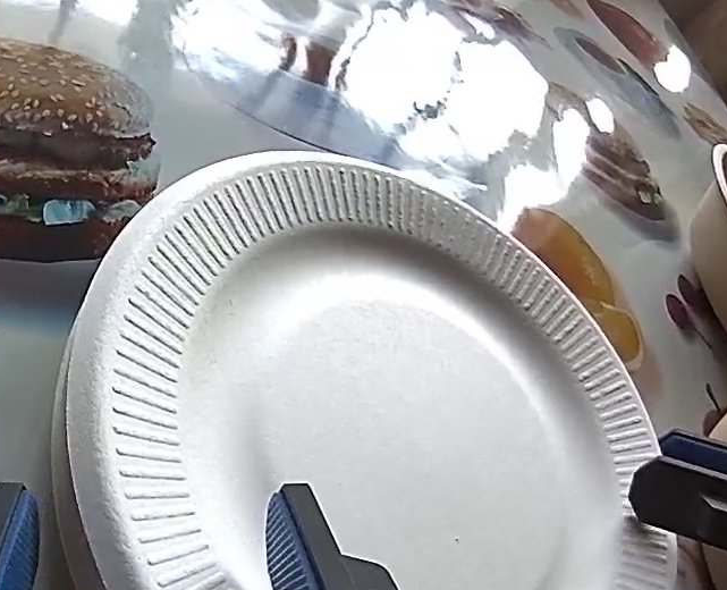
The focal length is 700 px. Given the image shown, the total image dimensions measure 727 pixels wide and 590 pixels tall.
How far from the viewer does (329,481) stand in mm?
153

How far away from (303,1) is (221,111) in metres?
0.09

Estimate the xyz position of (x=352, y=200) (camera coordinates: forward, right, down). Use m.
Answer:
(0.197, -0.003, -0.027)

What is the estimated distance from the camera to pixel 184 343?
0.472ft

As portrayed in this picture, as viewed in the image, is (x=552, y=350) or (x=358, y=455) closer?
(x=358, y=455)

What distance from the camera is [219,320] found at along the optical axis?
15.6 cm

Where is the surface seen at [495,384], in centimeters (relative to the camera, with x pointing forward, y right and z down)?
(20.0, 3.9, 2.5)

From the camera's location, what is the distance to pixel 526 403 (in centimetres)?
20.3

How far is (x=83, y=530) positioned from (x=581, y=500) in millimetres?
140

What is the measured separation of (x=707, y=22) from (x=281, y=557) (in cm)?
95.1

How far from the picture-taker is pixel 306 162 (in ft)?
0.63

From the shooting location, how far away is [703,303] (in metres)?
0.35

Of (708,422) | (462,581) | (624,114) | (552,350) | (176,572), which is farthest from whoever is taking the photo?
(624,114)

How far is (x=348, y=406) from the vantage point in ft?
0.55

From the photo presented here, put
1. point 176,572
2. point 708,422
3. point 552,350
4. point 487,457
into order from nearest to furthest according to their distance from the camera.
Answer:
1. point 176,572
2. point 487,457
3. point 552,350
4. point 708,422

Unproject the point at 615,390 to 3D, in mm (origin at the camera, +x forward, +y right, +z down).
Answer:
(212, 82, 29)

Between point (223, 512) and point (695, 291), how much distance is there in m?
0.30

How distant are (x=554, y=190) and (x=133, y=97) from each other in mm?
189

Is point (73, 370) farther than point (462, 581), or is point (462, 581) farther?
point (462, 581)

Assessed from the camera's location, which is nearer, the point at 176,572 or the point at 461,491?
the point at 176,572

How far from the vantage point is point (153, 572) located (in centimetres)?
10.8

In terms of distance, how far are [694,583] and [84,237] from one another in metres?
0.25

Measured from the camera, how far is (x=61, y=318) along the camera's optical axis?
0.15 meters
